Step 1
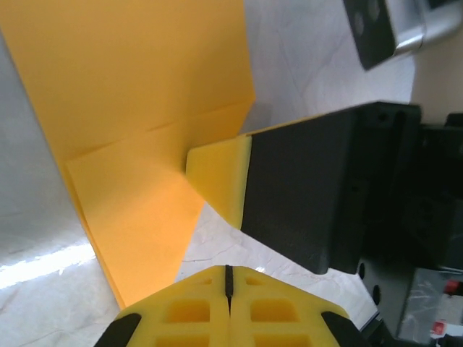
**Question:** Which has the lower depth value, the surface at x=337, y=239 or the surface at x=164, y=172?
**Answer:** the surface at x=337, y=239

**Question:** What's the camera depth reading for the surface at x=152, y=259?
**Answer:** 131mm

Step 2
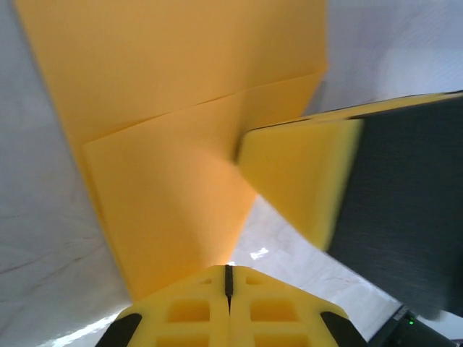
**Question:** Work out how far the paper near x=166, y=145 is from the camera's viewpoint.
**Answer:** 81mm

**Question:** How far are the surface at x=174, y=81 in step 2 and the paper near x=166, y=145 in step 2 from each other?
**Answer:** 18mm

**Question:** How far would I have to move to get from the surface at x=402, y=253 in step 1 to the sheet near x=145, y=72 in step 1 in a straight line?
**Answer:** 108mm

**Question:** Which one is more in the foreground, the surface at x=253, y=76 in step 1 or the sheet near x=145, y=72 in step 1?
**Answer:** the sheet near x=145, y=72 in step 1

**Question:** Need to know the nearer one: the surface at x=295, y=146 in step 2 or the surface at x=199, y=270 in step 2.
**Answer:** the surface at x=295, y=146 in step 2

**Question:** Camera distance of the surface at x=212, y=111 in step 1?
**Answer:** 134mm

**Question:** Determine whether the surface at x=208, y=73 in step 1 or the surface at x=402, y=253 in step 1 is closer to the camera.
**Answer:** the surface at x=402, y=253 in step 1

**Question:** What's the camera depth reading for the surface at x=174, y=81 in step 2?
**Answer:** 76mm

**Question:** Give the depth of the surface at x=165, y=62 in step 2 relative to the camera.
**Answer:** 72mm

